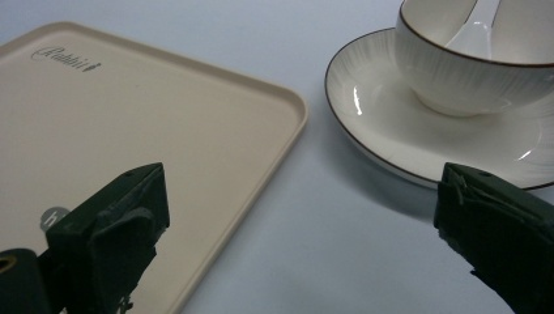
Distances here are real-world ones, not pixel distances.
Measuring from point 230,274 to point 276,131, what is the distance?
116 millimetres

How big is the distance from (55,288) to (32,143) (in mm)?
255

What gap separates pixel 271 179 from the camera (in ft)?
0.68

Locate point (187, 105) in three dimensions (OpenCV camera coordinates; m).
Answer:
(-0.082, -0.047, 0.262)

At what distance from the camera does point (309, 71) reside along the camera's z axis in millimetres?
286

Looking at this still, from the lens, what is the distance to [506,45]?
8.54 inches

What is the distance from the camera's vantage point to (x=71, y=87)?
29.2 cm

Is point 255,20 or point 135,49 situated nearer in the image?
point 135,49

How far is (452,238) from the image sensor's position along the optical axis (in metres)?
0.08

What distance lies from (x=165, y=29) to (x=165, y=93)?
0.438ft

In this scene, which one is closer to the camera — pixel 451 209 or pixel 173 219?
pixel 451 209

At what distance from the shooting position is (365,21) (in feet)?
1.11

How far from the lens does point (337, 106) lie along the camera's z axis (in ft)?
0.73

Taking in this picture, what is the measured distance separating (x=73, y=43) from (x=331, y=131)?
13.25 inches

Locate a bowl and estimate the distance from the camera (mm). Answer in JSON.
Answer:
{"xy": [471, 68], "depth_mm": 165}

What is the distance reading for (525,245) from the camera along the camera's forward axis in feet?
0.20

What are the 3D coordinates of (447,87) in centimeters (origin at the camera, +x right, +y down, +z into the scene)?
(11.2, -4.5, 18.4)
